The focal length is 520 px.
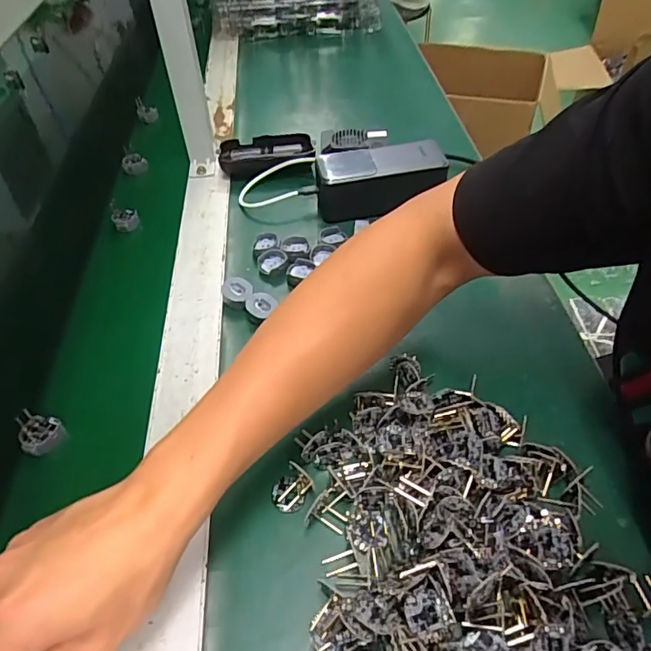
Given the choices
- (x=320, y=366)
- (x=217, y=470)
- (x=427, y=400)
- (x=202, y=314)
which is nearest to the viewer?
(x=217, y=470)

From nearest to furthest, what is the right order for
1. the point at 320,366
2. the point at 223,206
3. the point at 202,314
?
the point at 320,366, the point at 202,314, the point at 223,206

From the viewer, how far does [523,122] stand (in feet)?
4.74

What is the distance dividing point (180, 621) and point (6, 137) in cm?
95.2

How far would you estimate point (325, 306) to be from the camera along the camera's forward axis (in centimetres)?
30.6

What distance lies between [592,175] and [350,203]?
0.29 metres

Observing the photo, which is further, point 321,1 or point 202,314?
point 321,1

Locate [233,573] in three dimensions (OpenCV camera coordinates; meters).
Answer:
(-0.055, 0.150, 0.316)

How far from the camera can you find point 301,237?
513 millimetres

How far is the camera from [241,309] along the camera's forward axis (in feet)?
1.50

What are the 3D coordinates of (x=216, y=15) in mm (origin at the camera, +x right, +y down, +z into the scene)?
(-183, -517, 870)

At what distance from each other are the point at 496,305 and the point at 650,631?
0.828 ft

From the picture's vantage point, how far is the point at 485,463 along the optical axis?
0.33 metres

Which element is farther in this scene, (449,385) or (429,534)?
(449,385)

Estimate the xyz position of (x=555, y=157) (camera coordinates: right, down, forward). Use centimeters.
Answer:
(12.1, -8.8, 27.3)

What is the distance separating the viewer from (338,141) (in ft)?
1.84

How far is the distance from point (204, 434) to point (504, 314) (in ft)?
0.94

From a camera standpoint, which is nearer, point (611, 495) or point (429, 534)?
point (429, 534)

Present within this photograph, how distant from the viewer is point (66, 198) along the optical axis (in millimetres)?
1078

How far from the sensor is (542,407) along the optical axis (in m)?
0.38

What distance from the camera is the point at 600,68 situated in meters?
1.88

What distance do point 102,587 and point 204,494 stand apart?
2.36 inches

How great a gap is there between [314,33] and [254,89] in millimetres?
199
